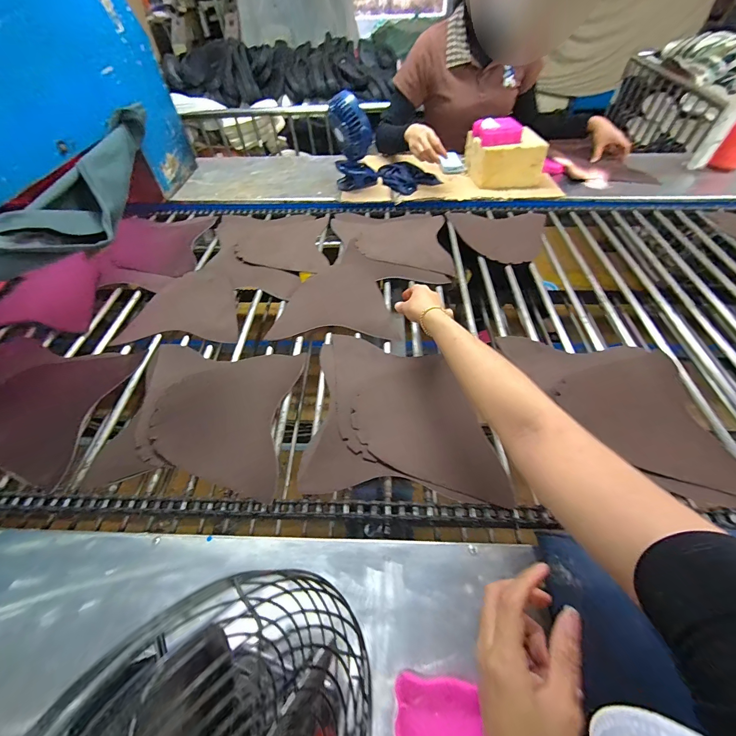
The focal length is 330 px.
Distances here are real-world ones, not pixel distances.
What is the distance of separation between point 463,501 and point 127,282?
2.762 feet

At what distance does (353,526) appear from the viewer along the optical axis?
0.462 meters

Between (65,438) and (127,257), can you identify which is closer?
(65,438)

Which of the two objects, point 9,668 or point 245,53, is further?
point 245,53

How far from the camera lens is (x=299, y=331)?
26.61 inches

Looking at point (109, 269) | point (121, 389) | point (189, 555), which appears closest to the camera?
point (189, 555)

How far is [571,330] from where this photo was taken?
693 mm

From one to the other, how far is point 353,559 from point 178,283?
0.706 metres

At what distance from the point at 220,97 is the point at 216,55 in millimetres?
152

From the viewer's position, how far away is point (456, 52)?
932 millimetres

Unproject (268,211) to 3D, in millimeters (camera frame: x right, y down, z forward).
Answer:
(-292, -456, 973)

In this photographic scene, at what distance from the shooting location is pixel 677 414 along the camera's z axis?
1.730 ft

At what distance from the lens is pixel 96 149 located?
2.344 feet

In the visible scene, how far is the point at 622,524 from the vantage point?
234 millimetres

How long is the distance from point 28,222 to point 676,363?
45.49 inches

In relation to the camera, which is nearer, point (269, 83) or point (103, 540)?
point (103, 540)

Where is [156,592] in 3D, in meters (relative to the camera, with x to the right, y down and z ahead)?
(-0.245, 0.259, 0.384)

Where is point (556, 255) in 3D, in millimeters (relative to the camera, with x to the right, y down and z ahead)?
(459, -274, 811)

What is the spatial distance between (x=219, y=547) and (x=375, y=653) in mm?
217

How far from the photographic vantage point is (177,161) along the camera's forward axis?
1003 millimetres

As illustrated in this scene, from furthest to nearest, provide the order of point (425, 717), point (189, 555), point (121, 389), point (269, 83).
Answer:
point (269, 83) > point (121, 389) > point (189, 555) > point (425, 717)

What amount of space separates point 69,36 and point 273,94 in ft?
2.716

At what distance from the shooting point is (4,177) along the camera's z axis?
1.882 feet
